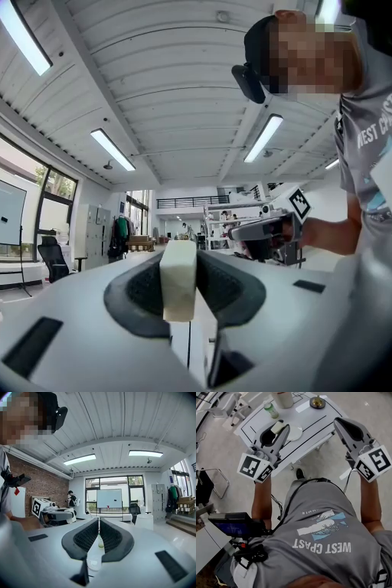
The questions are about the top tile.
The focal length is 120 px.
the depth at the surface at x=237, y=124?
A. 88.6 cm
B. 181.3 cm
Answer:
B.
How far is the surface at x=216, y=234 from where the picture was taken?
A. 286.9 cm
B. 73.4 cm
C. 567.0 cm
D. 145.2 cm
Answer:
A.
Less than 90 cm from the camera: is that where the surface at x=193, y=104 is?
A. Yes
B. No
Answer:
B.
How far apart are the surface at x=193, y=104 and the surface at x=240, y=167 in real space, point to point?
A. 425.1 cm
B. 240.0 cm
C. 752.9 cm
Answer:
B.
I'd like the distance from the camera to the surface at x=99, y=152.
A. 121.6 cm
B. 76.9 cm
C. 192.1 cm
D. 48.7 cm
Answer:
C.
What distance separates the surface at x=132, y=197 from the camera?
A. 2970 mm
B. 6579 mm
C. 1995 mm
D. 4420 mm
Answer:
D.
